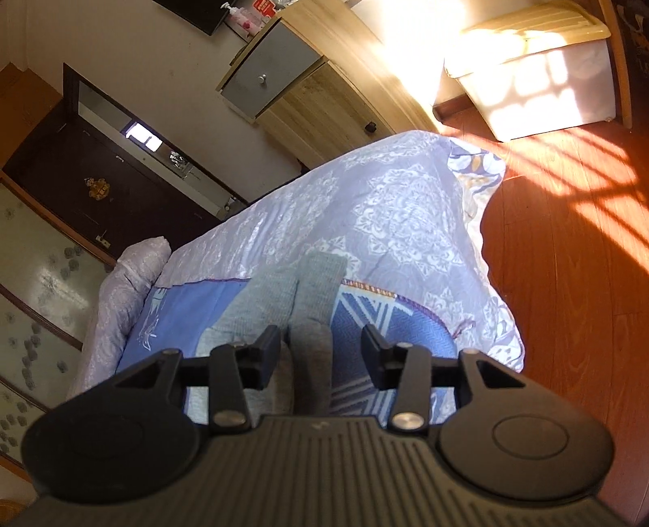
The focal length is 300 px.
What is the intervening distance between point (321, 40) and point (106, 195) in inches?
86.35

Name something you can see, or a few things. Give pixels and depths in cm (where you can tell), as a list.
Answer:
- pants (284, 296)
- pale patterned quilt (406, 211): 21.7 cm

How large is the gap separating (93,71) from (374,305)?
2170 millimetres

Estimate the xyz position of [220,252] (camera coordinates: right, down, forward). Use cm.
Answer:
(-15.5, -1.3, 47.5)

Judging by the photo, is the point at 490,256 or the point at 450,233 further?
the point at 490,256

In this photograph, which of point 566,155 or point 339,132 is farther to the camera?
point 339,132

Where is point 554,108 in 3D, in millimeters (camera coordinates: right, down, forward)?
(650, -416, 552)

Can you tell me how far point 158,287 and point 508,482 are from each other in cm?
92.7

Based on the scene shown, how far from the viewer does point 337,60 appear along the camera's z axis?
0.688 m

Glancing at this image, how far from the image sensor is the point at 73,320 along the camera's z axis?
159.9cm

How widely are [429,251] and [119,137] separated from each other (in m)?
2.869

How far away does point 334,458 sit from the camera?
1.80 inches

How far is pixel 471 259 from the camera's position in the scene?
0.784 ft

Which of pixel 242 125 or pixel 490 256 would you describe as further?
pixel 242 125

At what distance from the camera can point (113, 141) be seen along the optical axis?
2071 mm

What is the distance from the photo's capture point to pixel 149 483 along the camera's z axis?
35 mm

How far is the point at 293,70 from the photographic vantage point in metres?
0.716

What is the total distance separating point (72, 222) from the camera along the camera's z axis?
1.715 m
